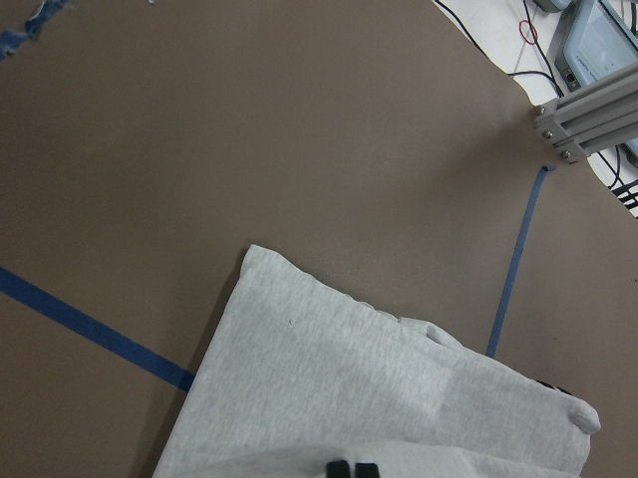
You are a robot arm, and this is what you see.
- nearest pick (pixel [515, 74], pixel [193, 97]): pixel [193, 97]
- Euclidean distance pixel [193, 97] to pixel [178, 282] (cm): 12.2
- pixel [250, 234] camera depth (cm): 30.2
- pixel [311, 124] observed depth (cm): 34.4
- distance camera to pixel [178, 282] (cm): 27.4
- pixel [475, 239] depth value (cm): 40.6
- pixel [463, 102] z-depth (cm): 43.6
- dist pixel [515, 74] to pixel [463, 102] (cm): 30.8
